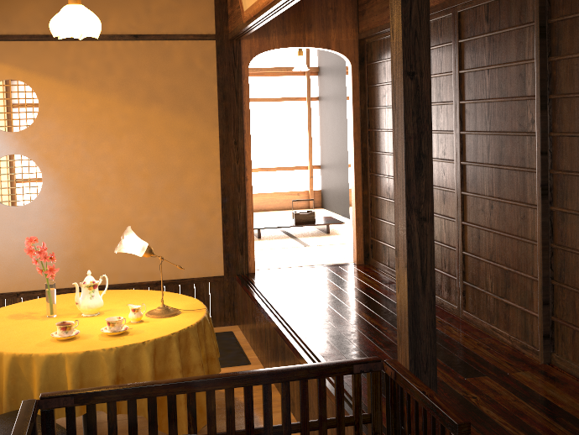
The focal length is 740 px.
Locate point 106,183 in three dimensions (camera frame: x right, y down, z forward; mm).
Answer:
(-1499, -281, 6118)

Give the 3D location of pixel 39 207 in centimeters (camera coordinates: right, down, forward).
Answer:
(-202, -9, 602)

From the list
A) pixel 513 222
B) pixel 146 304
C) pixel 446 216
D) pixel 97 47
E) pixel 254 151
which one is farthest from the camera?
pixel 254 151

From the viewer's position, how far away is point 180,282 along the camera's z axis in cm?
635

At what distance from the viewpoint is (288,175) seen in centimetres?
1512

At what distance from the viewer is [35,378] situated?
357 cm

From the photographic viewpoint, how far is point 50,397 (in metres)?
2.32

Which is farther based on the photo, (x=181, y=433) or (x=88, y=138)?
(x=88, y=138)

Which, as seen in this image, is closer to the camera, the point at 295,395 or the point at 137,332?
the point at 137,332

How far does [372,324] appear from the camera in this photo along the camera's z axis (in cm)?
480

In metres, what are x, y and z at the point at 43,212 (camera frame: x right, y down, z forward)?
(-1.99, -0.05, 6.03)

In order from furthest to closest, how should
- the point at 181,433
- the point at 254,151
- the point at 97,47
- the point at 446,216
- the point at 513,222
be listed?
the point at 254,151 > the point at 97,47 > the point at 446,216 > the point at 513,222 > the point at 181,433

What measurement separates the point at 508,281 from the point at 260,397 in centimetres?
172

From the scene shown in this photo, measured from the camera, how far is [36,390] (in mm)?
3561

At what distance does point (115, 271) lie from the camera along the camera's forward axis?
622 cm

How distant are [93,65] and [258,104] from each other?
8974mm

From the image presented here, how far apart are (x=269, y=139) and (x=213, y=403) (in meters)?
12.7

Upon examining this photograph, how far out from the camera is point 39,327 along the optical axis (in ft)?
13.2

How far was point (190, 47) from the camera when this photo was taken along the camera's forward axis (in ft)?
20.1

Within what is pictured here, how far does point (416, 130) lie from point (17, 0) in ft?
14.4

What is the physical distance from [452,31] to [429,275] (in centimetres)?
255

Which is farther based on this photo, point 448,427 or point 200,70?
point 200,70

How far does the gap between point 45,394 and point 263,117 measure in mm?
12804
